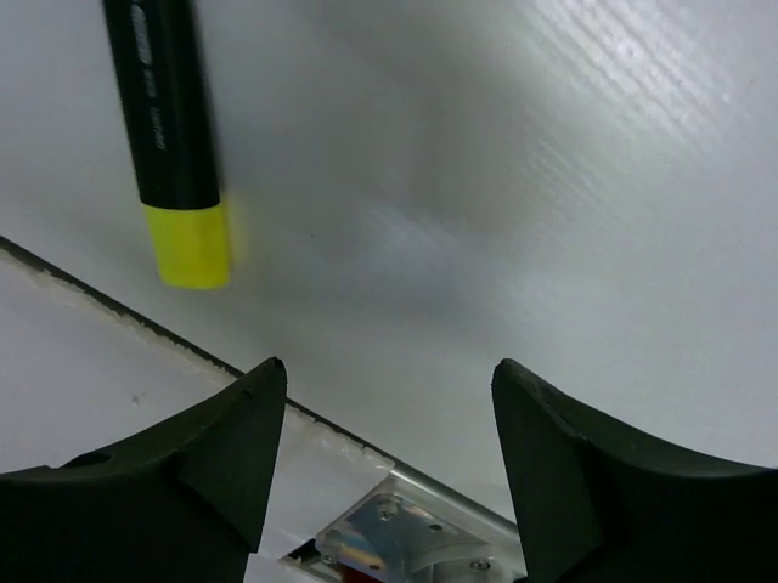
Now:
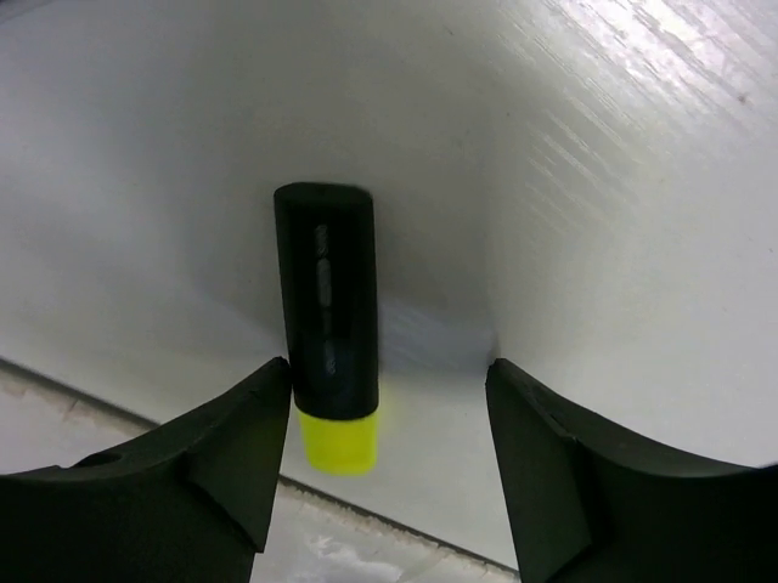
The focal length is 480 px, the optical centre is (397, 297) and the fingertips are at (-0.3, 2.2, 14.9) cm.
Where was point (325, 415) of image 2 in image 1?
[166, 207]
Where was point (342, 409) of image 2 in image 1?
[183, 201]
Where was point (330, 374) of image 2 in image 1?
[162, 149]
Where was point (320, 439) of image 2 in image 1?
[167, 239]
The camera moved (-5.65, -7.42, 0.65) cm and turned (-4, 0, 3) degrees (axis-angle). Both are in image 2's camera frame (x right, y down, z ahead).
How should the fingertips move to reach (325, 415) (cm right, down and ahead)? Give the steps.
Same point in image 1: (166, 207)
Lens distortion: small
Corrected for the turn = (166, 207) rotated by (4, 0, -3) degrees = (157, 184)
Shift in y = 184 - 415 = -231 px
Pixels from centre = 184 - 297 = -113 px
Depth = (focal length × move down - pixels from centre × move ahead) / shift = (480 × (-7.42) - (-113) × 0.65) / (-231) = (-3561.6 - (-73.45)) / (-231) = -3488.15 / (-231) = 15.1 cm
Right of the camera = (x - centre x) × depth / focal length = (325 - 397) × 15.1 / 480 = -2.3 cm
Down from the camera = (y - centre y) × depth / focal length = (415 - 297) × 15.1 / 480 = 3.7 cm
From the fingertips = (right, down, depth) - fingertips = (-2.3, 3.7, 15.1) - (-0.3, 2.2, 14.9) = (-2.0, 1.5, 0.2) cm
Would the fingertips close on that exact spot? maybe
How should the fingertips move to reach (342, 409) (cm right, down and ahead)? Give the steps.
Same point in image 1: (183, 201)
Lens distortion: small
Corrected for the turn = (183, 201) rotated by (4, 0, -3) degrees = (174, 177)
Shift in y = 177 - 409 = -232 px
Pixels from centre = 177 - 297 = -120 px
Depth = (focal length × move down - pixels from centre × move ahead) / shift = (480 × (-7.42) - (-120) × 0.65) / (-232) = (-3561.6 - (-78)) / (-232) = -3483.6 / (-232) = 15.0 cm
Right of the camera = (x - centre x) × depth / focal length = (342 - 397) × 15.0 / 480 = -1.7 cm
Down from the camera = (y - centre y) × depth / focal length = (409 - 297) × 15.0 / 480 = 3.5 cm
From the fingertips = (right, down, depth) - fingertips = (-1.7, 3.5, 15.0) - (-0.3, 2.2, 14.9) = (-1.4, 1.3, 0.1) cm
Would the fingertips close on that exact spot? yes
